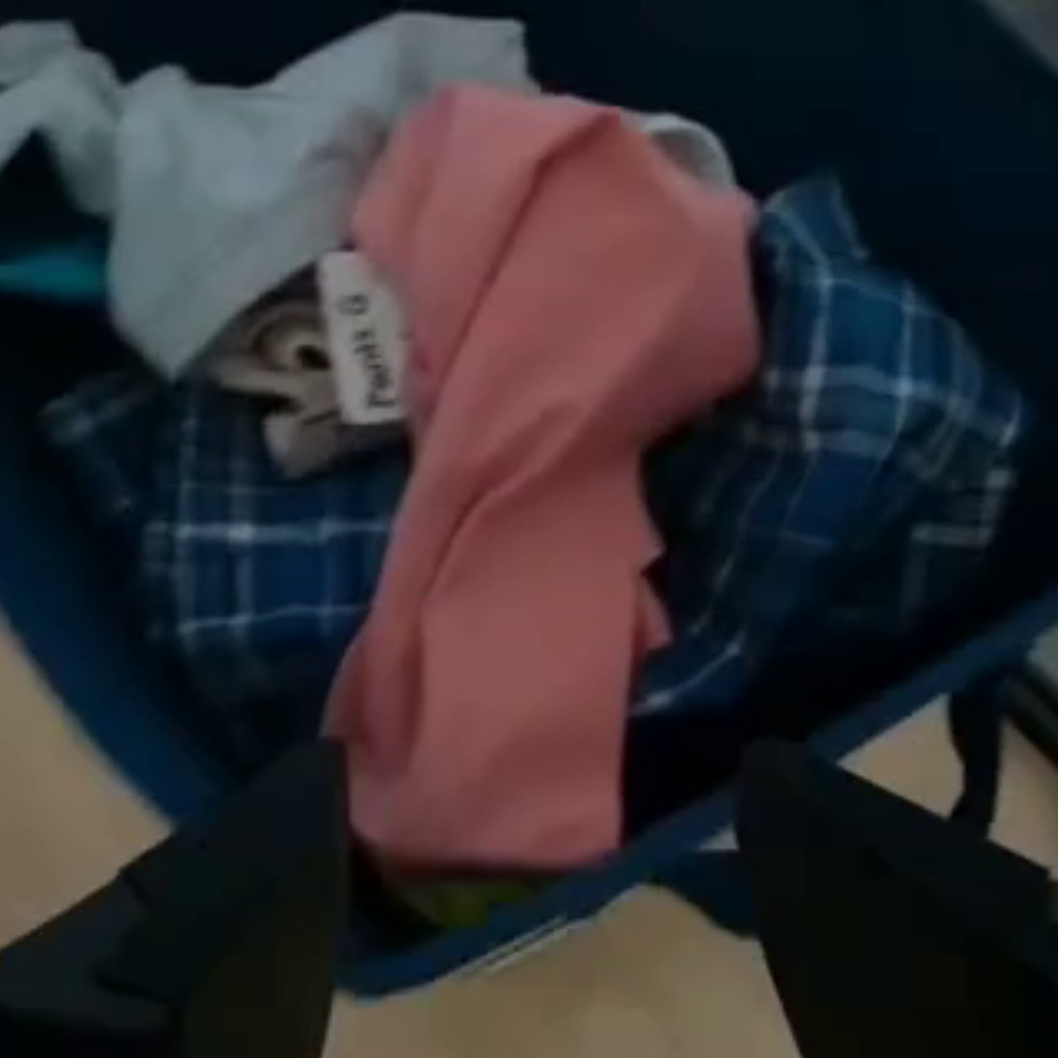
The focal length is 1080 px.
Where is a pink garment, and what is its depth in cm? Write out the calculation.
Position in the image: (515, 499)
Endpoints: (524, 870), (565, 98)
Span in pixels = √((565 − 524)² + (870 − 98)²) = 773 px
Real span ≈ 20.6 cm
Distance from the camera = focal length × real span / span in pixels = 1080 × 20.6 / 773 = 28.8 cm
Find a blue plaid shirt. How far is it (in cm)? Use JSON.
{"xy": [870, 432], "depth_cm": 29.8}
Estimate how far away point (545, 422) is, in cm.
27.9
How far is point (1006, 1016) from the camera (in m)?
0.06
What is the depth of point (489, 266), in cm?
29.2
